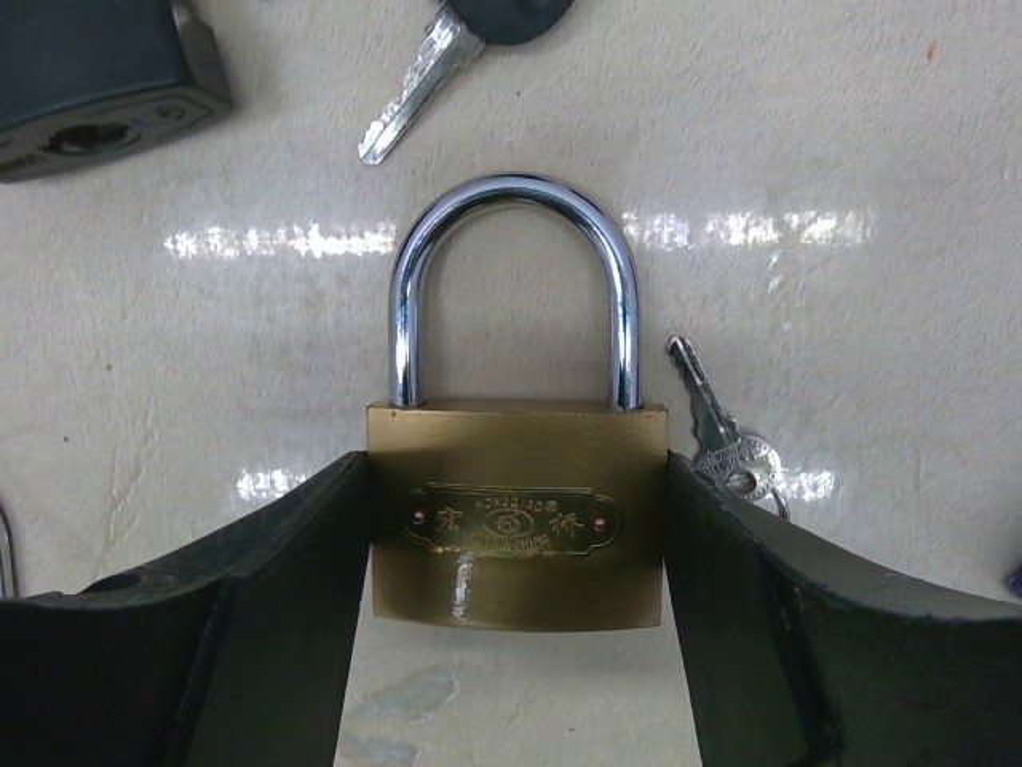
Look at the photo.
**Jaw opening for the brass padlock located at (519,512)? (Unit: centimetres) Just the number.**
5.6

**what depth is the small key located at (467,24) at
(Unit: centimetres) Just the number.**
12.3

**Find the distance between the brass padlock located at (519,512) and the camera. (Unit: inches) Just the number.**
5.3

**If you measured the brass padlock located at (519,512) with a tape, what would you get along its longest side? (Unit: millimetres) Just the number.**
97

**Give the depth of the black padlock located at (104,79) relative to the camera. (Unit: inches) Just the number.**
4.4

